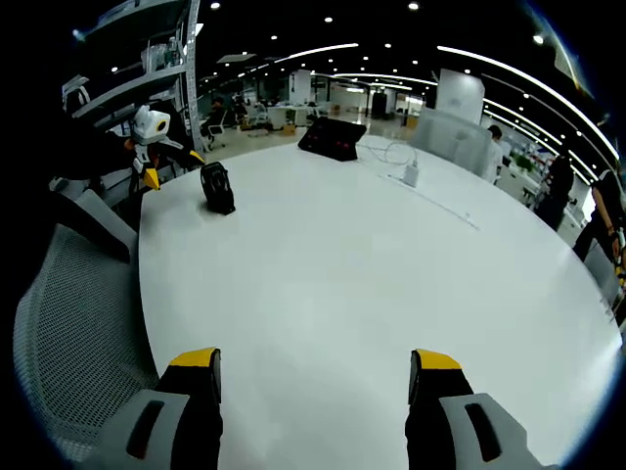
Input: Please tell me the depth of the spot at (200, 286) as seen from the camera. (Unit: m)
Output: I'd say 0.238 m.
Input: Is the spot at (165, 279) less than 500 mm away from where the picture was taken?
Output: Yes.
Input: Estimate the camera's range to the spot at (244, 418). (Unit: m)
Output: The spot at (244, 418) sits about 0.129 m away.
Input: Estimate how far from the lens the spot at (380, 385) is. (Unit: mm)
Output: Approximately 156 mm.
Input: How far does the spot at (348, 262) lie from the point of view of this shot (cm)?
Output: Approximately 27.2 cm.
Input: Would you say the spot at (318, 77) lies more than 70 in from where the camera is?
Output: Yes.
